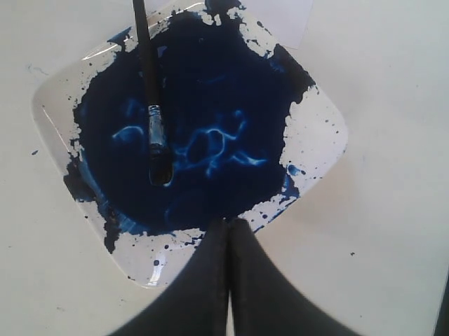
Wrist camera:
Do you need to move left to be aligned with the brush at (x=161, y=155)? Reply YES or NO.
YES
How far back from the lens is the brush at (x=161, y=155)? A rough figure will do.
325 millimeters
